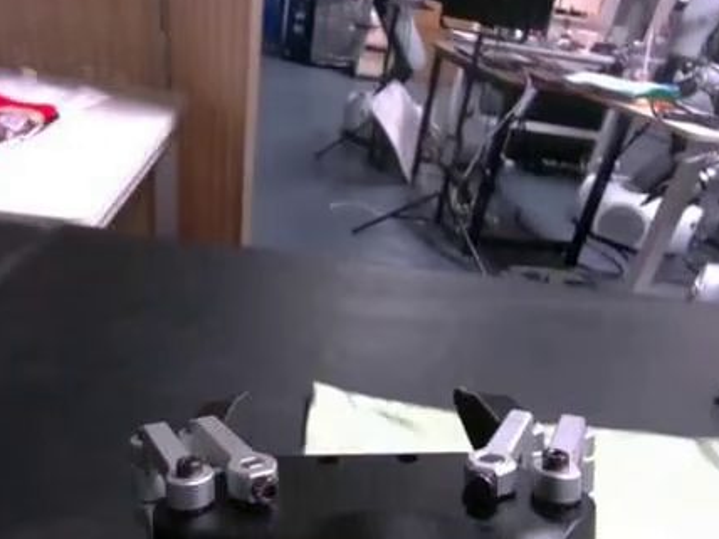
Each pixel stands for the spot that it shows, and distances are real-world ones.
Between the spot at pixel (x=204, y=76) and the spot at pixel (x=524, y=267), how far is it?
about 171.0cm
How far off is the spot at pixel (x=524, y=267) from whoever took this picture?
about 236.0cm
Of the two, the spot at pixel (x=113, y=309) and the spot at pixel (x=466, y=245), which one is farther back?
the spot at pixel (x=466, y=245)
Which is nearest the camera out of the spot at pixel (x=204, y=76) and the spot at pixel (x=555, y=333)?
the spot at pixel (x=555, y=333)
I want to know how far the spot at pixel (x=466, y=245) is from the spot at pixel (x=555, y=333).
about 197.5cm
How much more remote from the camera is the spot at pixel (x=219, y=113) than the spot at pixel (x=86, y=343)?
about 58.9cm
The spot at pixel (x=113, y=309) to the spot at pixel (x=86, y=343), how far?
about 4.1cm
